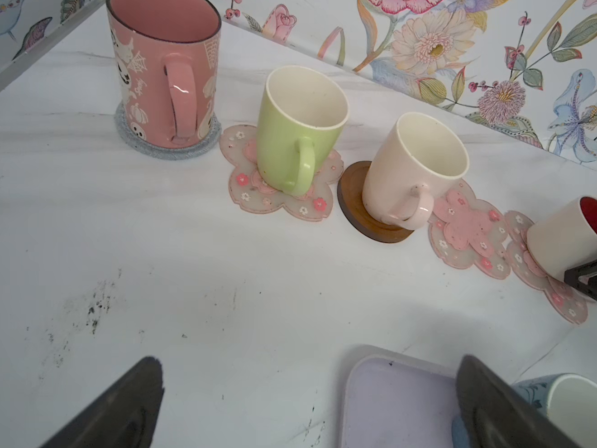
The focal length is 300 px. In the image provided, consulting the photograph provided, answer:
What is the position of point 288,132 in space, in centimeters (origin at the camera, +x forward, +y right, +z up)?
(26.4, -0.9, 7.6)

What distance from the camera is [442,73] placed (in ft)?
1.80

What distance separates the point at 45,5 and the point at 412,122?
0.51 m

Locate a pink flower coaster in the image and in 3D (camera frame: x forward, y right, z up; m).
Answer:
(521, 262), at (0.407, 0.304, -0.047)

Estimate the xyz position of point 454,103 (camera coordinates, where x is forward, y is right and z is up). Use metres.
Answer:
(0.592, 0.317, 0.228)

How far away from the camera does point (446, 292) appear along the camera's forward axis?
34.6 centimetres

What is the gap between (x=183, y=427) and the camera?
22.4 centimetres

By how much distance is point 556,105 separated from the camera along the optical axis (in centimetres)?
57.2

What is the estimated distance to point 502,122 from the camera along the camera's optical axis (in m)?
0.61

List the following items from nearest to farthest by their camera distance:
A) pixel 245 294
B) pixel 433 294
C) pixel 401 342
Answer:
pixel 245 294 → pixel 401 342 → pixel 433 294

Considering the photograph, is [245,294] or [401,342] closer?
[245,294]

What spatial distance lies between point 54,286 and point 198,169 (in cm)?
15.4

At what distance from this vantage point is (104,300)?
0.25 m

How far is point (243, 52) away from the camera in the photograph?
45.6cm

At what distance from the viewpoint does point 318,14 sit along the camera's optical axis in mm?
500

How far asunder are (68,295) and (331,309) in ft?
0.71

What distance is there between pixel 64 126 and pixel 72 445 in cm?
33.4

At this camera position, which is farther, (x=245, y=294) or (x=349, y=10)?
(x=349, y=10)
